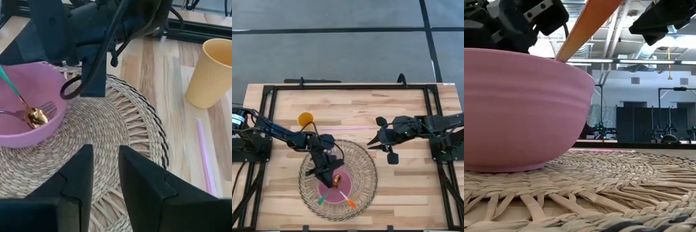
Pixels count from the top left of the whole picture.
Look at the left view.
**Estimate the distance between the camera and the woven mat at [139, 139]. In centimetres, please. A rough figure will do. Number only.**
36

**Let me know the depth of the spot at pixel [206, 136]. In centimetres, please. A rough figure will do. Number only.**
39

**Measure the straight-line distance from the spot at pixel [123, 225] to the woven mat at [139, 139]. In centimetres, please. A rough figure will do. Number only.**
13

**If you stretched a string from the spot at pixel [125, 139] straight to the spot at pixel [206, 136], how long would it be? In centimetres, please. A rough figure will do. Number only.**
14

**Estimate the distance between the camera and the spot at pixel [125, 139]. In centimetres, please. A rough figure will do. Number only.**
36

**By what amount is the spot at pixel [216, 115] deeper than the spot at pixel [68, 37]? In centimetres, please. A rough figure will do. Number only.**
21

